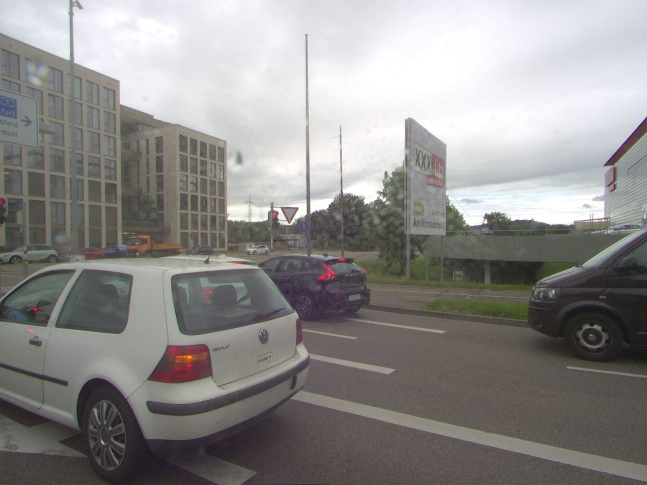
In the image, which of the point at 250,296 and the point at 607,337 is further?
the point at 607,337

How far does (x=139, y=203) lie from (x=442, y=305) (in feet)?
233

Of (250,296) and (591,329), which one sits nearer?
(250,296)

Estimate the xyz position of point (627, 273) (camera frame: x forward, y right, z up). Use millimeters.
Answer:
(5619, 4148, -407)

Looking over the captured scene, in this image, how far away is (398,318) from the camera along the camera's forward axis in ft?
30.4

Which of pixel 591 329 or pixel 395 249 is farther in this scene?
pixel 395 249

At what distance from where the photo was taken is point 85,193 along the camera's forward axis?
56647mm

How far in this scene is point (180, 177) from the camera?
7345 centimetres

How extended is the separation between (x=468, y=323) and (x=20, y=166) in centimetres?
5901

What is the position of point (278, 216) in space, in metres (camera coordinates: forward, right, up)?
(17.45, -2.00, 1.10)

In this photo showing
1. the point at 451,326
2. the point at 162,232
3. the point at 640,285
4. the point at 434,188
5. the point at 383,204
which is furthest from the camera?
the point at 162,232

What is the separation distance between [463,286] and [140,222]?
216ft

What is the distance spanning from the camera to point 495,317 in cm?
887

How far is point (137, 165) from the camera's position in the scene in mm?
77598

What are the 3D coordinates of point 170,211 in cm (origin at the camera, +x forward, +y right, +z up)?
(7369, -2887, 560)

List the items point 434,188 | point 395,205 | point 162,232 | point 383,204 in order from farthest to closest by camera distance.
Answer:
point 162,232
point 383,204
point 395,205
point 434,188

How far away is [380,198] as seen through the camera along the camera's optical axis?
33.7 m

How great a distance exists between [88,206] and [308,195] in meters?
50.7

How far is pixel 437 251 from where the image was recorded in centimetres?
2565

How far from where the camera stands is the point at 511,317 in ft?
28.7

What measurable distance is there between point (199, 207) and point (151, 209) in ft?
30.8

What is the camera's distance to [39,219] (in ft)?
167

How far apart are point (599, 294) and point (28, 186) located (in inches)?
2415
